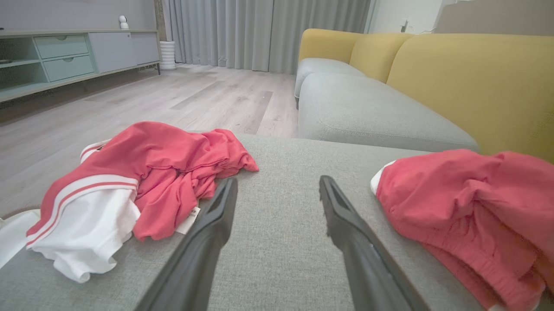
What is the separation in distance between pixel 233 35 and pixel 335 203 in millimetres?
3946

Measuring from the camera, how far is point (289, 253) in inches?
8.50

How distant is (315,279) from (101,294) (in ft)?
0.62

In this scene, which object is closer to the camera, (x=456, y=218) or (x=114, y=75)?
(x=456, y=218)

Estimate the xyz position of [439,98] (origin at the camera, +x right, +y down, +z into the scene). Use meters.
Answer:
(0.747, -0.307, 0.951)

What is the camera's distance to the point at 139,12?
260.3cm

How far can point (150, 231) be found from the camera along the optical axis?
0.20 m

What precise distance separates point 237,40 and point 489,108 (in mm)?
3512

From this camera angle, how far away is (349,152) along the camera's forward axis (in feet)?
1.38

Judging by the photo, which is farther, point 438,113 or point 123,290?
point 438,113

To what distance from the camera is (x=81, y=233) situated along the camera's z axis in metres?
0.19

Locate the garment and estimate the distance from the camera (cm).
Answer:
(468, 199), 17.5 cm

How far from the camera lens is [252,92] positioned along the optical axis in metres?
2.25

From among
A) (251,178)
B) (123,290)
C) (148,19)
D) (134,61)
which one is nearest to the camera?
(123,290)

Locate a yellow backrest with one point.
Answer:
(475, 77)

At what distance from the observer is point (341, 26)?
3208 millimetres

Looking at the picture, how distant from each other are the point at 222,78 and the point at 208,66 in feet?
3.32

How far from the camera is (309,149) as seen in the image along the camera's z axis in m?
0.42

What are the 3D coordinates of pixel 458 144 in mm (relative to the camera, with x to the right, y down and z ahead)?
(575, -67, 650)
